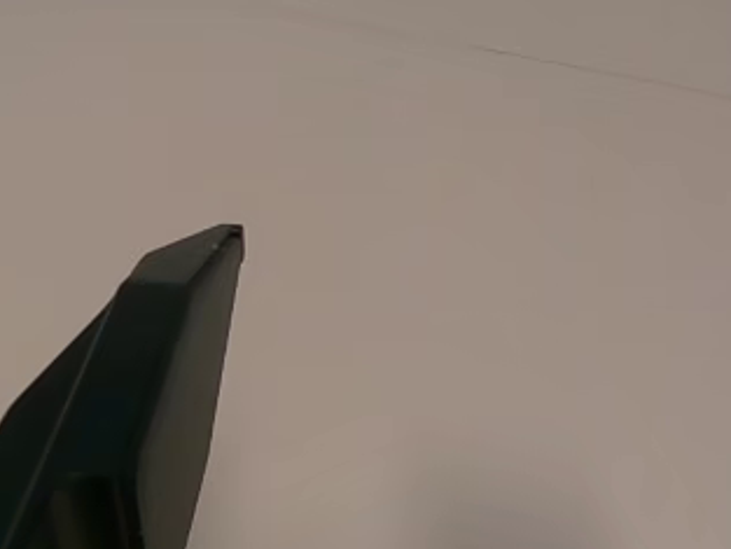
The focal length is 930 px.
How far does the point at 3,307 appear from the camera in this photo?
20.2 cm

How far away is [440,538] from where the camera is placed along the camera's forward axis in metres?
0.189

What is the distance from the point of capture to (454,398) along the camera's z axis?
0.215m

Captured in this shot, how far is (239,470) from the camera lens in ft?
0.627

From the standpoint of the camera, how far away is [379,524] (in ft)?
0.619
